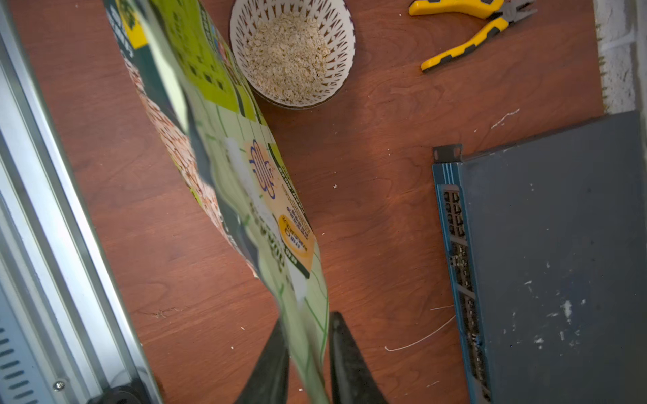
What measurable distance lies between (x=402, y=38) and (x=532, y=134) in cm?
24.0

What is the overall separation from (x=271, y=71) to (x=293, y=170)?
0.332 feet

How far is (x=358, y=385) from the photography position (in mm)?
60

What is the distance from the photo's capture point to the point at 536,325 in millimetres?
304

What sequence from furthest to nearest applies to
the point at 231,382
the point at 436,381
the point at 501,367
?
the point at 436,381 > the point at 501,367 > the point at 231,382

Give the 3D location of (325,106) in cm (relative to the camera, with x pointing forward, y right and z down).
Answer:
(27.3, 1.7, -10.4)

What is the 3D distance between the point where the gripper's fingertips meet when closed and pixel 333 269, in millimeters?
196

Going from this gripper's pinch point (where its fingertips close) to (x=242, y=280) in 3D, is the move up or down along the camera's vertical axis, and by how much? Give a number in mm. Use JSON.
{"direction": "down", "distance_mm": 40}

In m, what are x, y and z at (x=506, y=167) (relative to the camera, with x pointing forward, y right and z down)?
(0.277, 0.239, -0.036)

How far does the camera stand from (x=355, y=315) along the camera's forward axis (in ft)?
0.983

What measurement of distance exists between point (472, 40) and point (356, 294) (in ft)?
1.115

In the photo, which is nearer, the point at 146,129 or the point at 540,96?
the point at 146,129

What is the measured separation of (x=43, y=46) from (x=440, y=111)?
43.9 centimetres

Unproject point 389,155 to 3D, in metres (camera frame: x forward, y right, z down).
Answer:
(0.293, 0.100, -0.052)

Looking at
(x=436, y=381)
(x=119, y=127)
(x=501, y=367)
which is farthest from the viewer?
(x=436, y=381)

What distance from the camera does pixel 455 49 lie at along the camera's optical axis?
28.4 cm

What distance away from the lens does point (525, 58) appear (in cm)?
32.4

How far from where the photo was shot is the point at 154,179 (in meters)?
0.243

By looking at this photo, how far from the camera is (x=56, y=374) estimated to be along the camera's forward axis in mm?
238

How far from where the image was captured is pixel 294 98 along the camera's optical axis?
0.809 ft

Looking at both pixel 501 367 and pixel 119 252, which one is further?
pixel 501 367

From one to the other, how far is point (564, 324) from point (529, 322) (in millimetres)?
62

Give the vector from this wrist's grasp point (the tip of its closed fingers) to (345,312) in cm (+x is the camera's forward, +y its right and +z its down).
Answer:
(20.1, 4.4, 8.9)

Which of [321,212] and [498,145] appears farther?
[498,145]

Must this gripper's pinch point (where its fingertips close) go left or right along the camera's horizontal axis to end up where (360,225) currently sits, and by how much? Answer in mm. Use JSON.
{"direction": "right", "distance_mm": 62}

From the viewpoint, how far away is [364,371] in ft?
0.213
